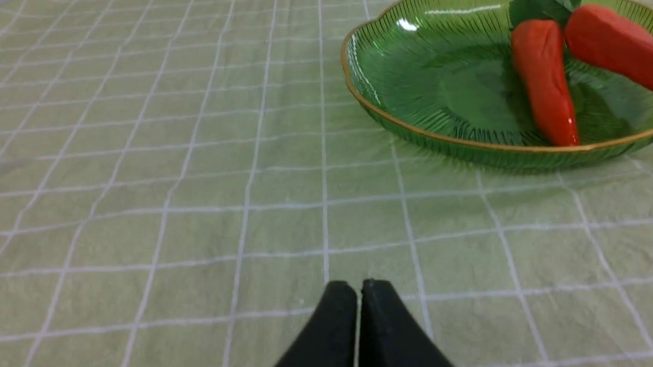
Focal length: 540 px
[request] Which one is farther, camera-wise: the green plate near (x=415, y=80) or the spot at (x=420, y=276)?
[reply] The green plate near (x=415, y=80) is further away.
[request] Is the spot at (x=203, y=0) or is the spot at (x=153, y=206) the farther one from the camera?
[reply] The spot at (x=203, y=0), I'd say.
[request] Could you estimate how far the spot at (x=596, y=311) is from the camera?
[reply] Around 25.2 cm.
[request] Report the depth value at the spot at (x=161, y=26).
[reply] It's 57.1 cm away.
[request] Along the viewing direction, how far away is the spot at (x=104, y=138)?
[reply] Looks like 41.3 cm.
